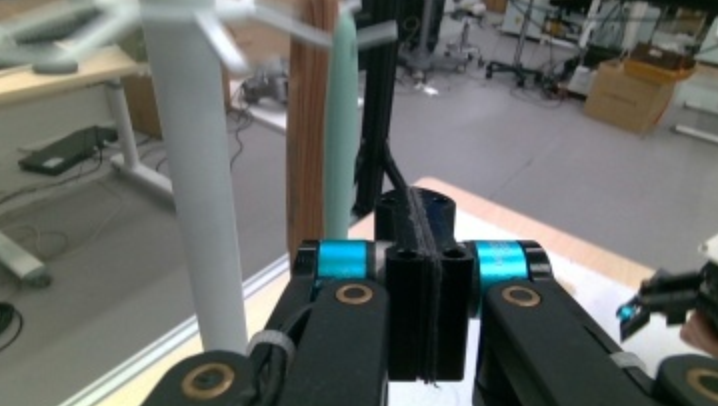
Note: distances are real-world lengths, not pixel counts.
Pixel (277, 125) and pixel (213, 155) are 2.4 metres apart.
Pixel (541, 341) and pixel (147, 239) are 1.8 metres apart.
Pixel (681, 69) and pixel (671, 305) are 2.8 metres apart.
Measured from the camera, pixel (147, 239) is 1.6 metres away.
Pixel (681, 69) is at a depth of 2.6 metres.
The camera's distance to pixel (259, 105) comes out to 2.7 metres.
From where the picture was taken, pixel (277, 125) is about 2.5 metres away.
